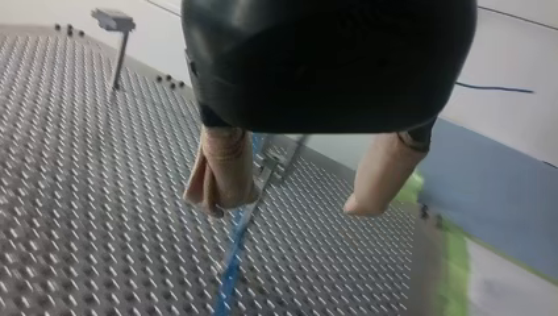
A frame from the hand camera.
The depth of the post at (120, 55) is 61.5 centimetres.
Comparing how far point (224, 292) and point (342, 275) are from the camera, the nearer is point (224, 292).
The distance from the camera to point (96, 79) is 63.5 centimetres.
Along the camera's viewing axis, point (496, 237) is 70.1 centimetres out.
